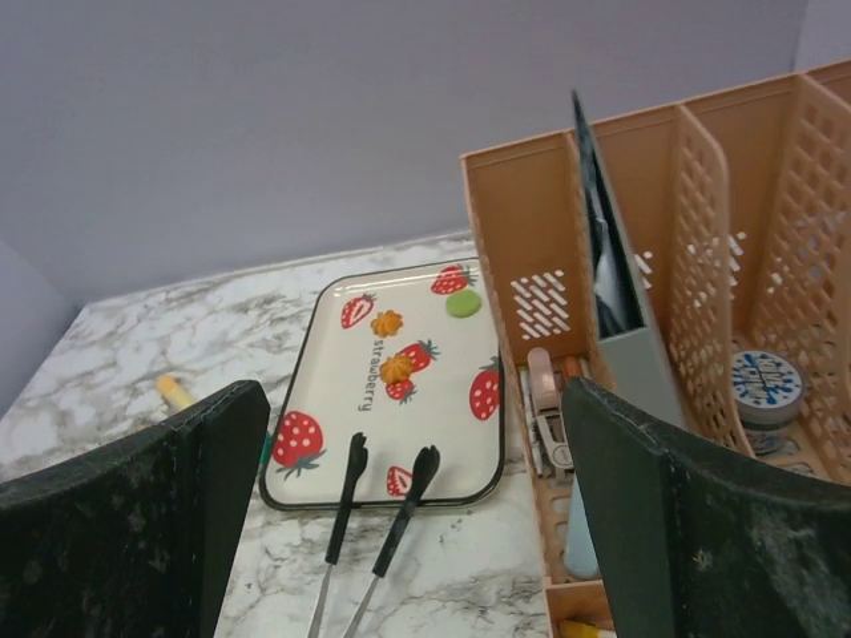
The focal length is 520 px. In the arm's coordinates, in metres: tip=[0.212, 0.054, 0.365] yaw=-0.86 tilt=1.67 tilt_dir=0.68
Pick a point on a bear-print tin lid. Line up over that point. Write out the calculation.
Bear-print tin lid: pixel (766, 379)
Spot straight below the gripper: below the picture
Offset right in the picture ≈ 0.217 m
Offset up in the picture ≈ 0.176 m
Picture right, in the arm's axes = (cos(yaw), sin(yaw)) = (cos(-0.86), sin(-0.86)) = (0.652, -0.758)
Picture up, in the arm's axes = (-sin(yaw), cos(yaw)) = (0.758, 0.652)
Move = offset right · picture right + offset up · picture up = 0.217 · (0.652, -0.758) + 0.176 · (0.758, 0.652) = (0.275, -0.050) m
Target = tip + move = (0.212, 0.054) + (0.275, -0.050) = (0.487, 0.004) m
Length of the move = √(0.275² + (-0.050)²) = 0.280 m
Lined up before the move (within 0.02 m)? 0.280 ≥ 0.02, so no
